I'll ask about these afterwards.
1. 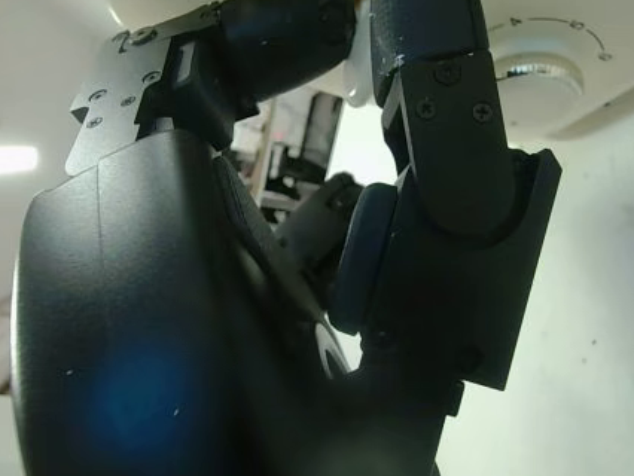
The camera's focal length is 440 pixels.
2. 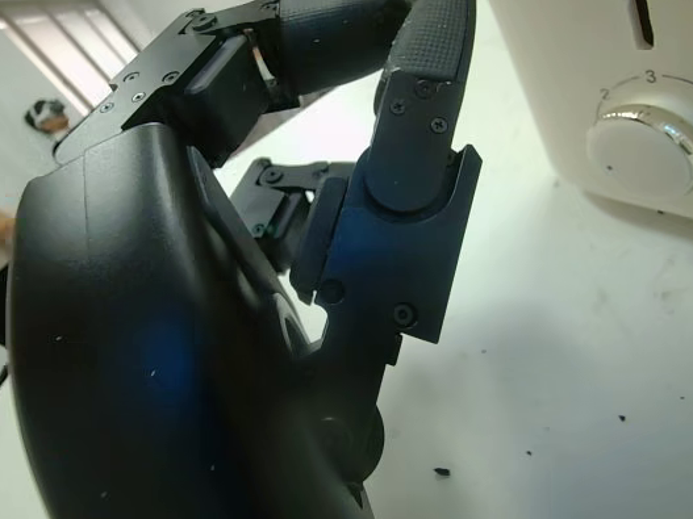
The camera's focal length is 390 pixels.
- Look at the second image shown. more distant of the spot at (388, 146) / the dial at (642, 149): The dial at (642, 149)
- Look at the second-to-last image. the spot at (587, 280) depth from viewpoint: 14.4 centimeters
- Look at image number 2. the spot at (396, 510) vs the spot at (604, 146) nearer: The spot at (604, 146)
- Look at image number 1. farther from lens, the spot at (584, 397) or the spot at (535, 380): The spot at (535, 380)
